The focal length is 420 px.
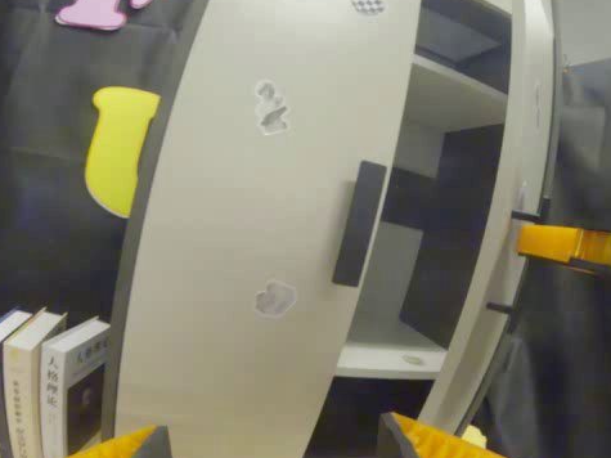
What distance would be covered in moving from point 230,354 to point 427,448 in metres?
0.392

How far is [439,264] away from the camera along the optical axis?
75.5 cm

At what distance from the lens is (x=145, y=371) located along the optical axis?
1.474 ft

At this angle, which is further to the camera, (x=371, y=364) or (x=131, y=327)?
(x=371, y=364)

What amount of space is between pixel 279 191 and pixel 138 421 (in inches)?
15.23

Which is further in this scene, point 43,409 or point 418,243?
point 418,243

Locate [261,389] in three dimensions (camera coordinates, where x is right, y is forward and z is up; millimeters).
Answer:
(-54, 498, -238)

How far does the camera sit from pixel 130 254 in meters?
0.425

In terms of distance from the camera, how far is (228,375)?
482mm

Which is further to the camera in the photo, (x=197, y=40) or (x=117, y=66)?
(x=117, y=66)

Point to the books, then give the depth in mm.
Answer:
(26,382), 427 mm

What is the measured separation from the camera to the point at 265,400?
0.503 meters

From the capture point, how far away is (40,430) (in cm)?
45.5

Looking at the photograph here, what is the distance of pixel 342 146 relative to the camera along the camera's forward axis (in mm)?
477

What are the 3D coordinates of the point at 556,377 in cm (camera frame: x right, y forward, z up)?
(73.3, 95.7, -48.3)

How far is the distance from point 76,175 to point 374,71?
2.276 ft

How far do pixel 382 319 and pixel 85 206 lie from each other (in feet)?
2.288

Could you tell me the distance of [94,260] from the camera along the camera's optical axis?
2.766 feet
